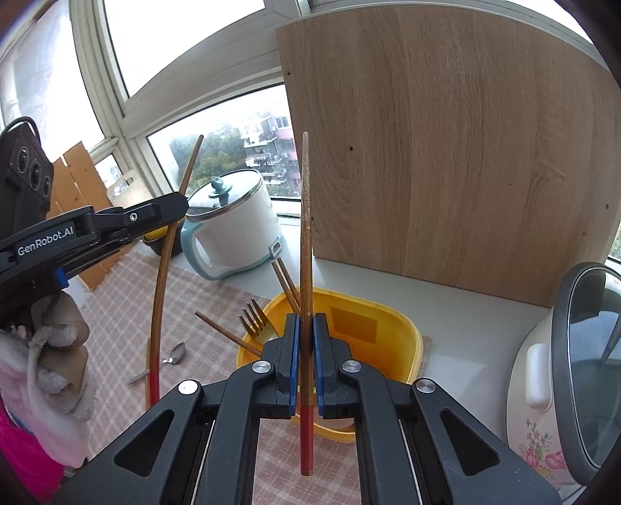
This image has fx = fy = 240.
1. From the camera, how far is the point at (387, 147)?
It's roughly 10.7 inches from the lens.
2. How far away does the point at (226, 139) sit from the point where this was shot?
That's 20.8 inches.
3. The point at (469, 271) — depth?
Estimated at 12.1 inches.
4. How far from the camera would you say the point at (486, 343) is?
About 10.1 inches.
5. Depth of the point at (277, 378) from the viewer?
Estimated at 2.9 inches.
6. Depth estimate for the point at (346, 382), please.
The camera is 2.9 inches from the point at (346, 382).
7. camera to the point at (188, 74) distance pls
That's 13.4 inches.
